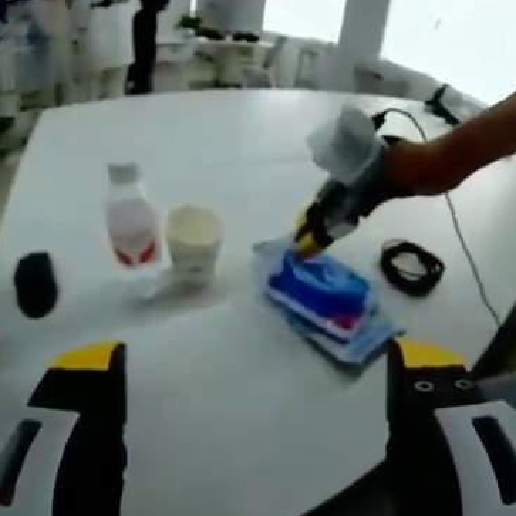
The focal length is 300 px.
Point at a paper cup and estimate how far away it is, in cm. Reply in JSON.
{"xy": [194, 243], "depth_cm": 32.0}
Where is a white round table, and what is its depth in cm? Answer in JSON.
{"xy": [219, 414], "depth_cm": 24.6}
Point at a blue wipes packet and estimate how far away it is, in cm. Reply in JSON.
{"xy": [321, 297], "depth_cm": 34.8}
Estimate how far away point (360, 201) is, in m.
0.32
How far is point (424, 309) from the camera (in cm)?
38.0
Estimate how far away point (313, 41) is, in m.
3.52
